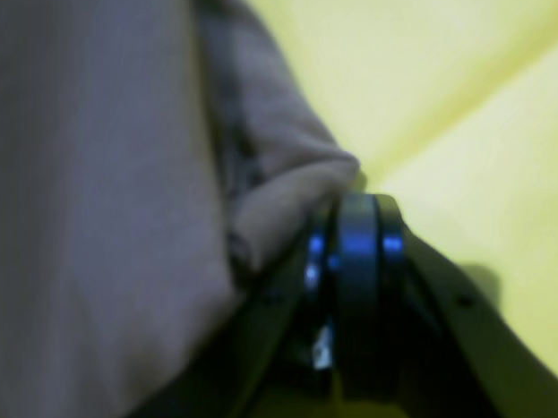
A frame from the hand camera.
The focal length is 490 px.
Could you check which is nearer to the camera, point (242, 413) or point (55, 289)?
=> point (242, 413)
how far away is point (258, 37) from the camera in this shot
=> 14.2 cm
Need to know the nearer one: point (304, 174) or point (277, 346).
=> point (277, 346)
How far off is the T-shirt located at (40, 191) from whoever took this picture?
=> 14.5 cm
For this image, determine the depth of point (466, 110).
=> 13.2 cm
